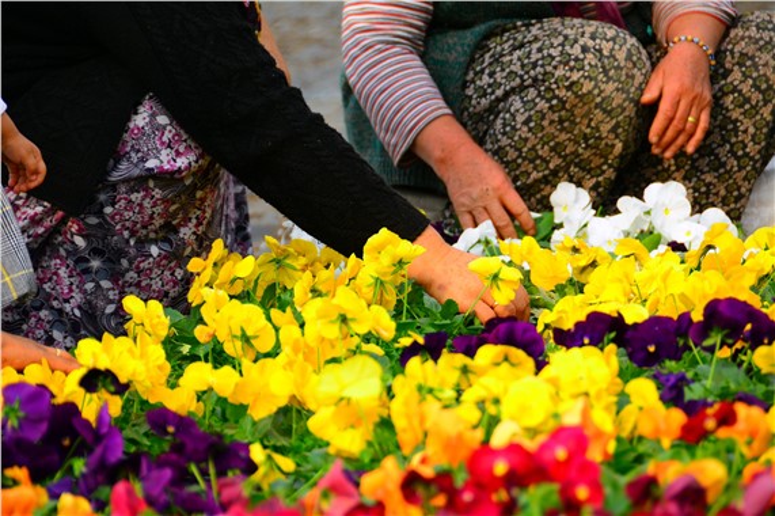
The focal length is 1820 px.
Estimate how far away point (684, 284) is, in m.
1.744
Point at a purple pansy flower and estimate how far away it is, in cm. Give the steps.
Pixel: (589, 330)
Edge pixels: (555, 341), (623, 319)
Apparent span = √((623 − 555)² + (341 − 319)²) = 71 px
True span ≈ 6.5 cm
Distance from the camera = focal length × true span ÷ apparent span = 1820 × 6.5 ÷ 71 = 166.6 cm
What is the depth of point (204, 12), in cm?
181.8
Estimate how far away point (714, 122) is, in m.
2.408
